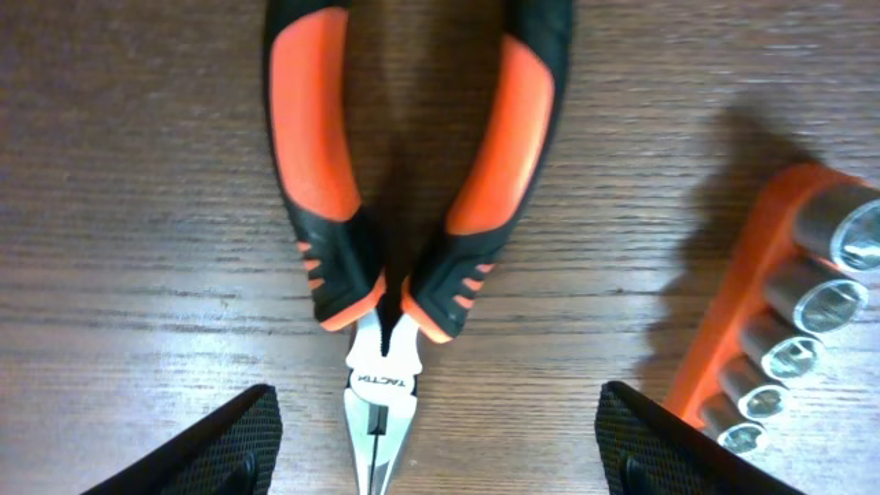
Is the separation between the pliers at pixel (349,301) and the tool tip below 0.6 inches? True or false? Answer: false
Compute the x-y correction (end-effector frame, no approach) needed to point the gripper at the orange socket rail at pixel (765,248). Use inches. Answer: Lining up the fingers on the orange socket rail at pixel (765,248) means moving them 2.9 inches right and 1.1 inches up.
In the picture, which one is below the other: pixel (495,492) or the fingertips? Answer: Pixel (495,492) appears below the fingertips in the picture.
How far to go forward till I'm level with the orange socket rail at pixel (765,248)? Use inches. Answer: In the pointing direction, the distance still to close between the jaws and the orange socket rail at pixel (765,248) is 0.7 inches.
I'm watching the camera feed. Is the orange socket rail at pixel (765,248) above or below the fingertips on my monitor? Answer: The orange socket rail at pixel (765,248) appears above the fingertips in the image.
